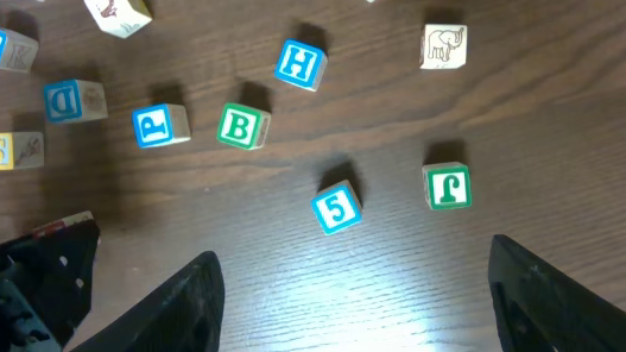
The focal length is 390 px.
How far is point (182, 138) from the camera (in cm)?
31.3
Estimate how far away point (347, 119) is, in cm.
31.9
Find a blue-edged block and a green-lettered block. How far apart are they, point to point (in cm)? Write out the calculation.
Blue-edged block: pixel (302, 64), depth ≈ 29.0 cm
Green-lettered block: pixel (244, 125), depth ≈ 29.4 cm
Gap in the image plane ≈ 6.4 cm
Depth gap = 29.4 − 29.0 = 0.4 cm
Distance = √(gap in the image plane² + depth gap²) = √(6.4² + 0.4²) = 6.4 cm
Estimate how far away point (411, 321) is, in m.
0.319
